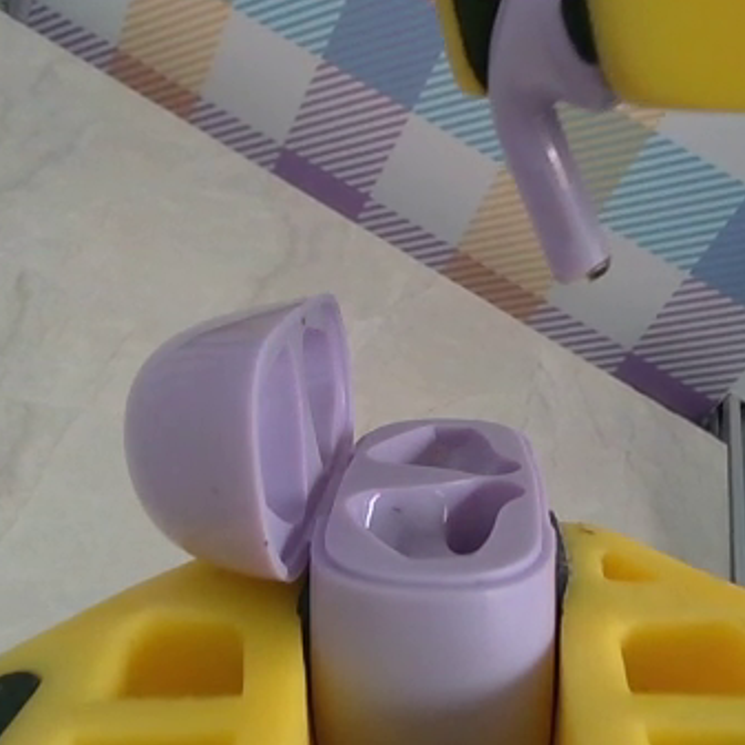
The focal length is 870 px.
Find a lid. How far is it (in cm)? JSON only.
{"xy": [239, 405], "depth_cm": 6.5}
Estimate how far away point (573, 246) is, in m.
0.086
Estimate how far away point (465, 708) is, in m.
0.064
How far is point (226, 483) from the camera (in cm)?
6.6
